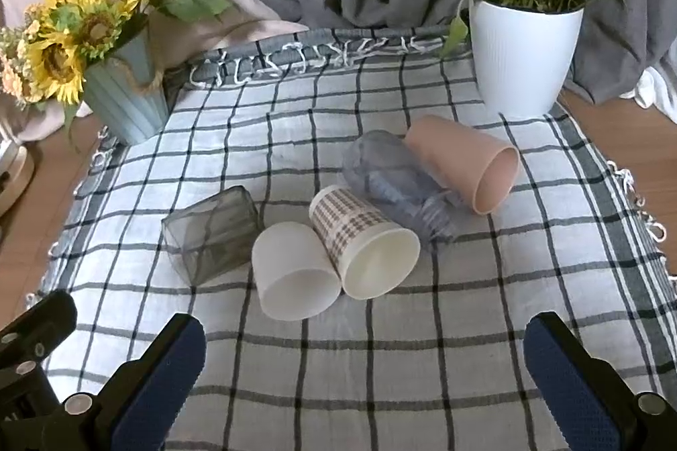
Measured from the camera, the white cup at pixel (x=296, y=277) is 12.1 in away.
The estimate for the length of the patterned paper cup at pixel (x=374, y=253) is 3.9 in.
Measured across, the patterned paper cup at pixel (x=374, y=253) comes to 2.3 in.
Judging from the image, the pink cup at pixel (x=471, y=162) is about 4.6 in long.
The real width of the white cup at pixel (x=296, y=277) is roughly 2.4 in.
